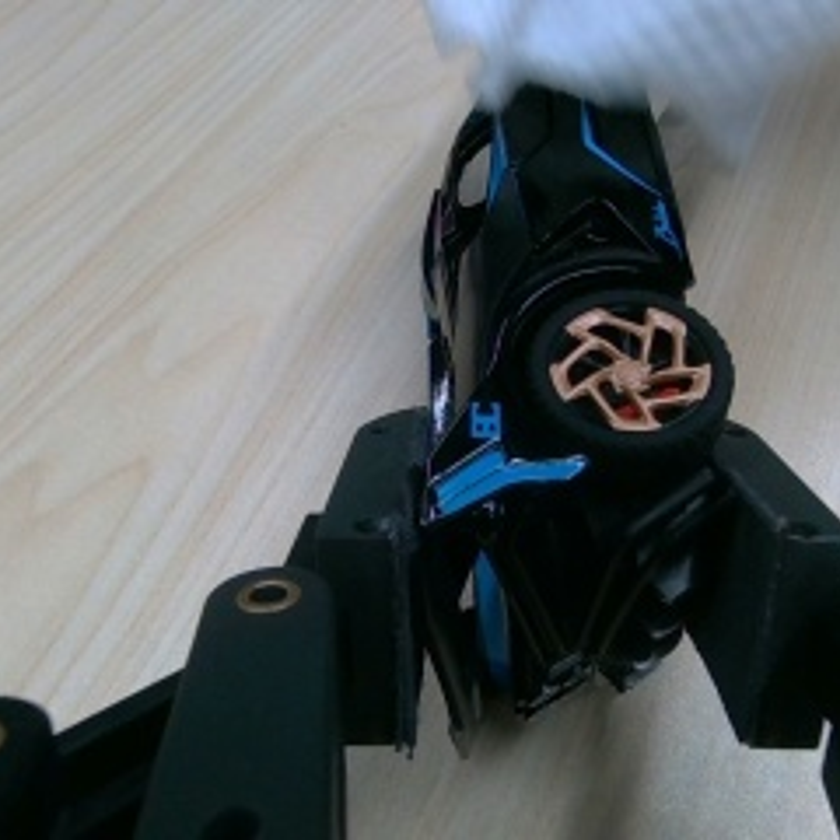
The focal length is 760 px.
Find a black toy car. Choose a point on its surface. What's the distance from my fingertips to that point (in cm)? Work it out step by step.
Where the fingertips would meet: at (547, 470), depth: about 11.4 cm
Black toy car: at (582, 376), depth: about 7.2 cm
Forward = object depth - fingertip depth = 7.2 - 11.4 = -4.2 cm
Right of the fingertips: about 0.0 cm
Down from the fingertips: about -1.2 cm
Total distance = sqrt(forward^2 + right^2 + down^2) = sqrt((-4.2)^2 + 0.0^2 + (-1.2)^2) = 4.4 cm
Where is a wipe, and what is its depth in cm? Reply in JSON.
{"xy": [649, 40], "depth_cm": 9.7}
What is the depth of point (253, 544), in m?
0.14
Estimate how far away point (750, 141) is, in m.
0.20
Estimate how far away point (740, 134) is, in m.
0.20
